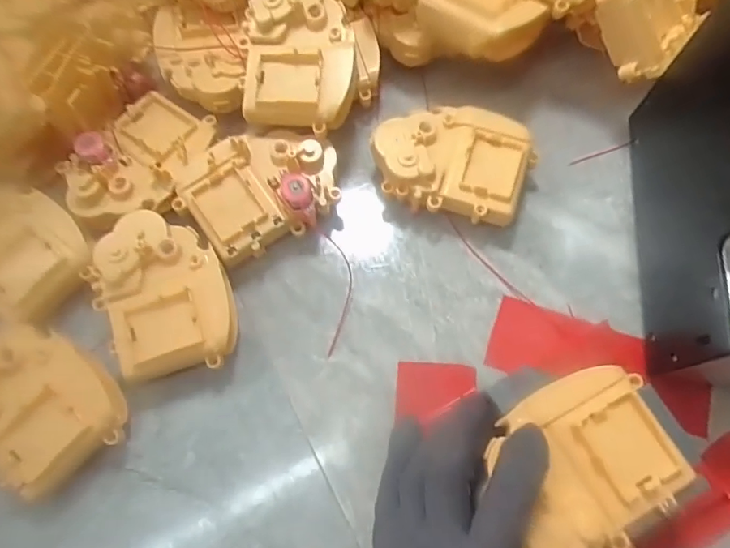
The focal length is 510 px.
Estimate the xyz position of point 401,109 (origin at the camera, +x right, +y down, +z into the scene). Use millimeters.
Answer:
(27, -121, 377)

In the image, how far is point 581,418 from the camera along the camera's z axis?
9.66 inches

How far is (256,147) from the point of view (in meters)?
0.327

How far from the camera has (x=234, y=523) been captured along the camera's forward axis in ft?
0.936

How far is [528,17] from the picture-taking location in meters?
0.323

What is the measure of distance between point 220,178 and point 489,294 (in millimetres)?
186

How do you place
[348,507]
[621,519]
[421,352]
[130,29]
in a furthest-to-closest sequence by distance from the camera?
[130,29] > [421,352] > [348,507] > [621,519]

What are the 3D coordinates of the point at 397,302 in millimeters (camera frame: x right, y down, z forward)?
(20, 18, 328)

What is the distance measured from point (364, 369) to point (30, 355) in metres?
0.192

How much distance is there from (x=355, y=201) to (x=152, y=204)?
133 mm

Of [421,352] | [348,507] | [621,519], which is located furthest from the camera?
[421,352]

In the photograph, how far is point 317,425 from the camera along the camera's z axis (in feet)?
0.998

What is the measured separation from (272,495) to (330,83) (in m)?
0.249

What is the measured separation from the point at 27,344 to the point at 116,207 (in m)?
0.096

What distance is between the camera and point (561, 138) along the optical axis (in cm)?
36.6

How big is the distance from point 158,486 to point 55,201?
0.620 ft

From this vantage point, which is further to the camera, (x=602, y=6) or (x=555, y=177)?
(x=555, y=177)

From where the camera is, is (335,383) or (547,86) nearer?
(335,383)

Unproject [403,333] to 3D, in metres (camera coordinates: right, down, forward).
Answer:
(0.024, 0.037, 0.321)

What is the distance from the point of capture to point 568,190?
0.354 metres

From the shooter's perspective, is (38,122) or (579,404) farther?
(38,122)

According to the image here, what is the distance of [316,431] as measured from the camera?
11.92 inches

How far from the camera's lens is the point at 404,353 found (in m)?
0.317
